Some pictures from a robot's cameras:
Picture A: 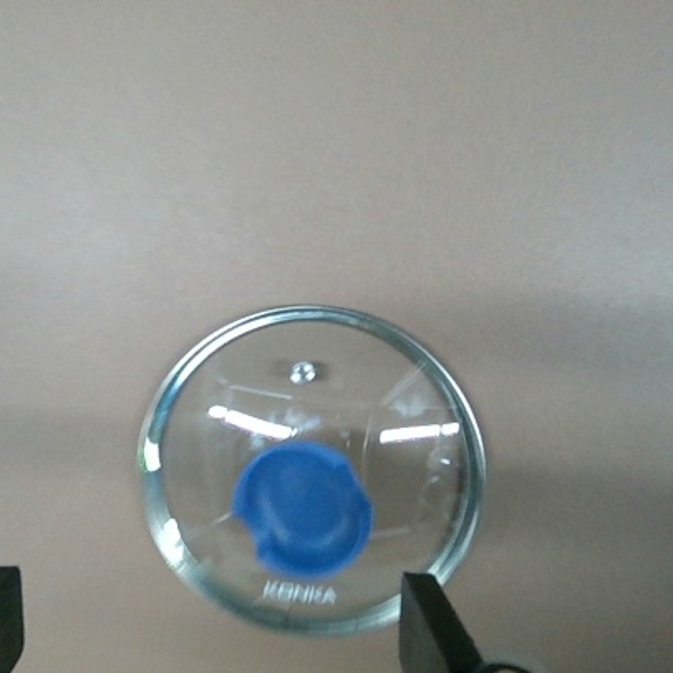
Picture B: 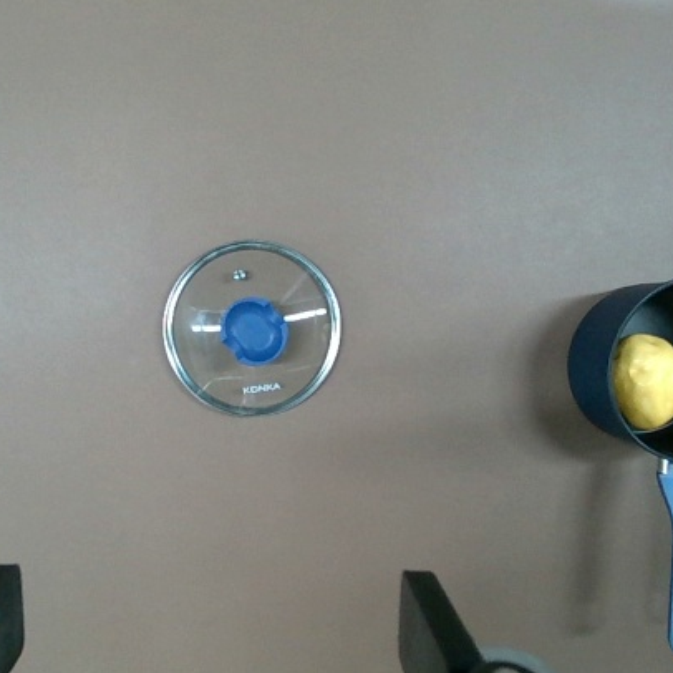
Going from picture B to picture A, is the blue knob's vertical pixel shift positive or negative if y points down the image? positive
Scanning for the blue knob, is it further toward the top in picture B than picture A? yes
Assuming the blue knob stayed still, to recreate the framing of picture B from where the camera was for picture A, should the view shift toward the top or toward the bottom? toward the bottom
